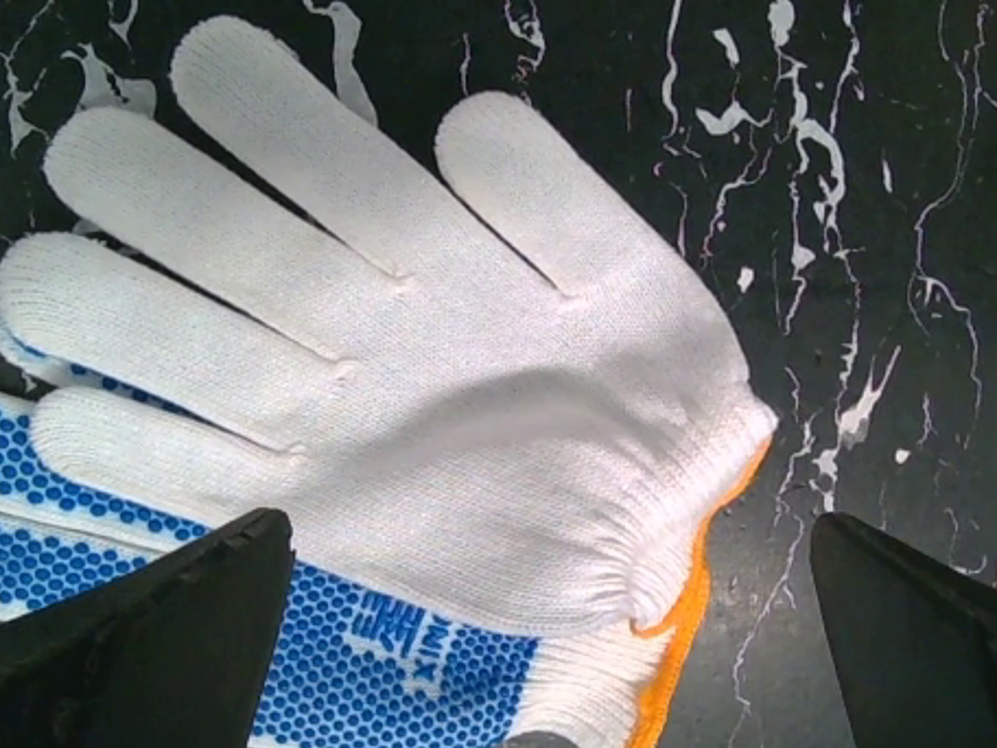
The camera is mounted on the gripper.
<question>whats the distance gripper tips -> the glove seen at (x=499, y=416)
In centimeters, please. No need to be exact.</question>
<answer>8 cm.</answer>
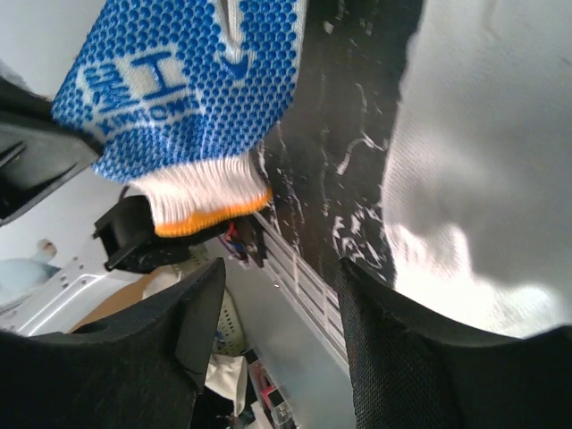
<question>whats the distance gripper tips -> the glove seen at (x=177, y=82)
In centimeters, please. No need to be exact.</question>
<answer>9 cm.</answer>
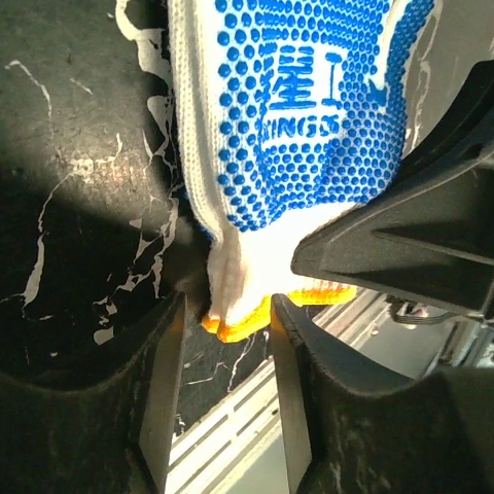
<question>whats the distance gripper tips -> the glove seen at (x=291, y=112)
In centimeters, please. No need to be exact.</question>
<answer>7 cm.</answer>
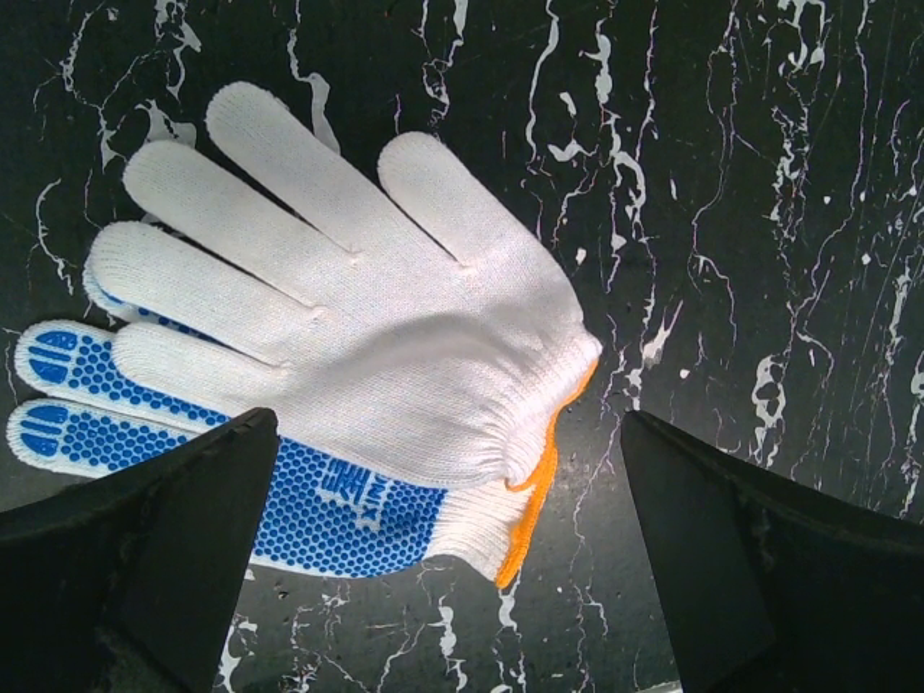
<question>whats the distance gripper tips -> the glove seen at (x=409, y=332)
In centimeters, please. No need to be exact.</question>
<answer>9 cm.</answer>
